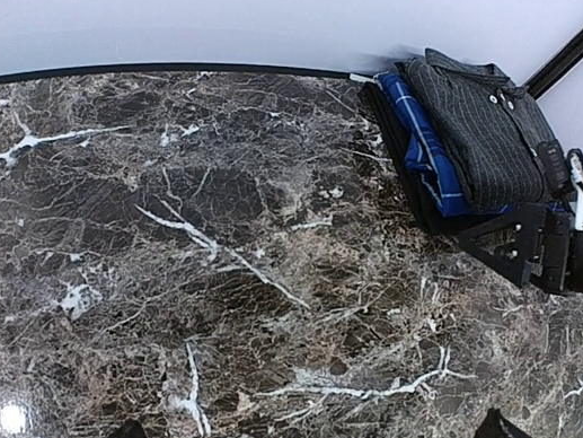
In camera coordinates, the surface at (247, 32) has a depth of 42.2cm.
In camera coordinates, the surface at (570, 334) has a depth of 42.4cm.
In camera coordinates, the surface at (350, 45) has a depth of 48.4cm.
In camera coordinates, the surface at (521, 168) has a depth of 37.7cm.
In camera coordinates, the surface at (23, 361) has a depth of 22.4cm.
